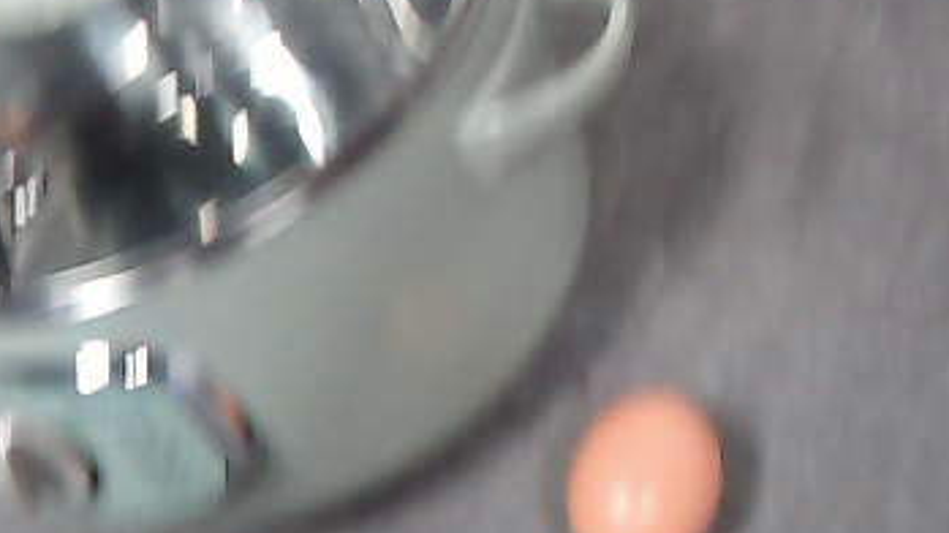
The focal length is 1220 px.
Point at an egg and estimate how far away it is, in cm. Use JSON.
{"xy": [645, 466], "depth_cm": 34.2}
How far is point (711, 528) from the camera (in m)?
0.367
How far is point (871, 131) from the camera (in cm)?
43.2
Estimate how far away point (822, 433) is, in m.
0.372
